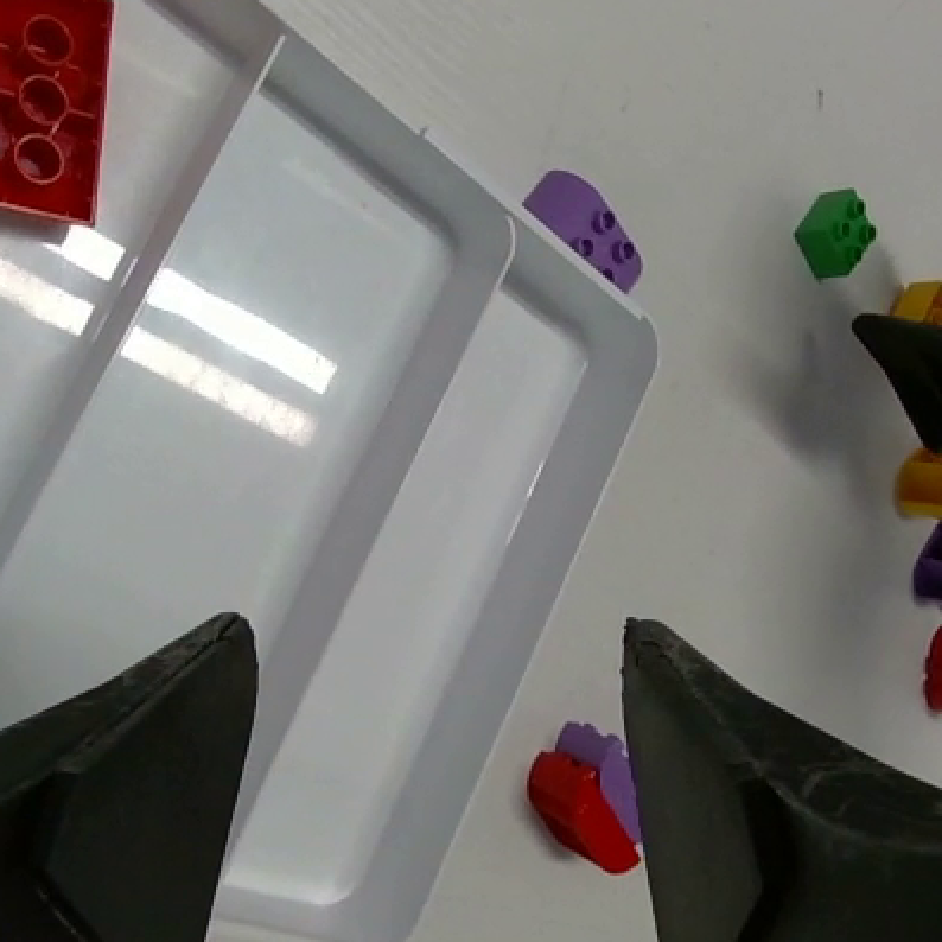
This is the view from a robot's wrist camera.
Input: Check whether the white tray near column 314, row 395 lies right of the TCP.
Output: no
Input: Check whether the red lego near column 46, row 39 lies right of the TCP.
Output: no
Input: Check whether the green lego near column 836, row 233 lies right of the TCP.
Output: yes
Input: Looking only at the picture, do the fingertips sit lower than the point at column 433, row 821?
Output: no
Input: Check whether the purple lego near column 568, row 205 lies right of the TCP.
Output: yes
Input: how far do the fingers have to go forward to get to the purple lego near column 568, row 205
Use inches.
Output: 10.2 inches
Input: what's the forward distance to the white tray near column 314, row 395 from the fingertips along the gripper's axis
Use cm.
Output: 17.0 centimeters
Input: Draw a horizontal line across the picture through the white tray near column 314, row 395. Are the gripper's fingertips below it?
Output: yes
